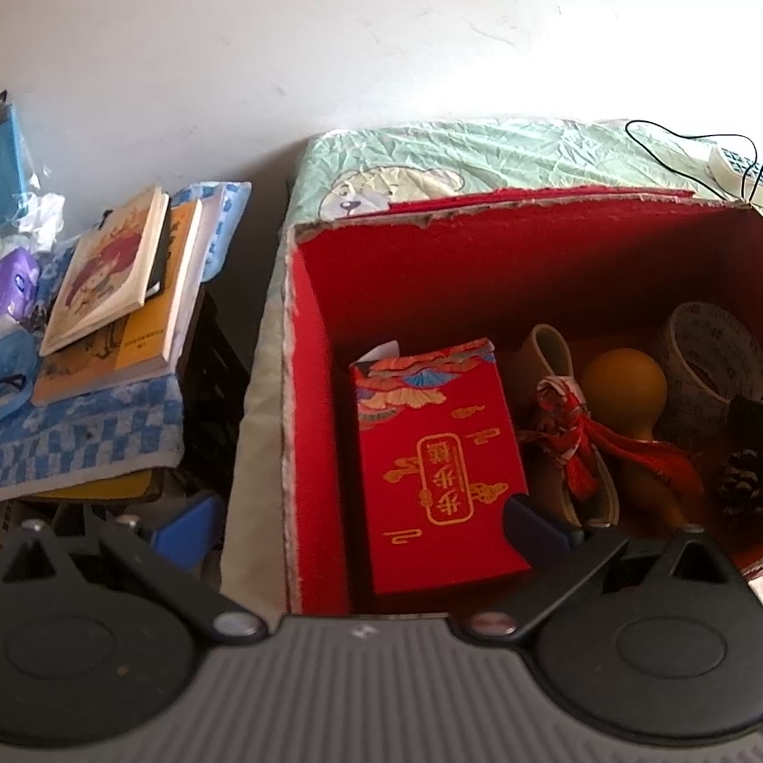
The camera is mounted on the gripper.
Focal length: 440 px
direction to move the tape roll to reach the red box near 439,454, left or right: left
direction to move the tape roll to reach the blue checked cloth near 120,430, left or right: left
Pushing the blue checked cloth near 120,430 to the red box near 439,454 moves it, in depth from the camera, closer
